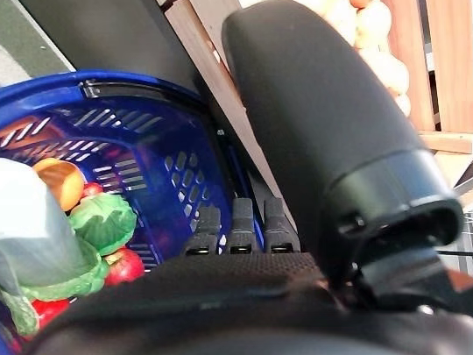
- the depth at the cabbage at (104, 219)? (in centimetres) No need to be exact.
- From the lens, the cabbage at (104, 219) is about 41 centimetres away.
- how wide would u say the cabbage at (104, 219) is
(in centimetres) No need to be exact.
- The cabbage at (104, 219) is roughly 9 centimetres across.
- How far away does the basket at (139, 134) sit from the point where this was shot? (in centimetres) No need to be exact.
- From where the picture was taken, the basket at (139, 134) is about 38 centimetres away.
